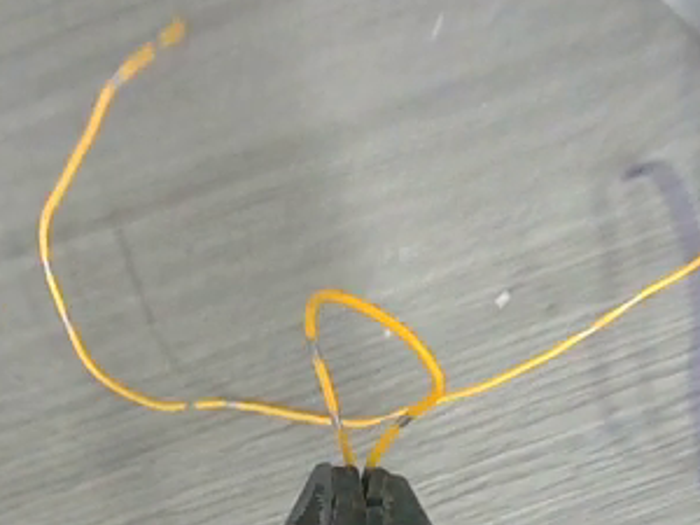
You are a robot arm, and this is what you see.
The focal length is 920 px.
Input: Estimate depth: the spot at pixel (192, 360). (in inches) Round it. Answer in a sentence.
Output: The camera depth at the spot at pixel (192, 360) is 10 in.
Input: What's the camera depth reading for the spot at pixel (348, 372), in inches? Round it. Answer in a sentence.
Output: Measured from the camera, the spot at pixel (348, 372) is 10 in away.
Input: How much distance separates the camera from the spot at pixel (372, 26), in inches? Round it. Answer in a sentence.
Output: The camera sees the spot at pixel (372, 26) at a depth of 10 in.
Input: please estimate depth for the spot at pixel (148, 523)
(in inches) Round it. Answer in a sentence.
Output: The spot at pixel (148, 523) lies at roughly 10 in from the camera.
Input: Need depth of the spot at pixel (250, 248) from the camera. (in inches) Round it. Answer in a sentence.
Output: From where the picture was taken, the spot at pixel (250, 248) is about 10 in away.
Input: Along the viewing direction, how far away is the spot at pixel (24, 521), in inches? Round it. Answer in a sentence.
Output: The depth of the spot at pixel (24, 521) is 10 in.
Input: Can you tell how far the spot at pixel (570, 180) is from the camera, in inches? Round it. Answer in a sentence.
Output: The camera's distance to the spot at pixel (570, 180) comes out to 10 in.
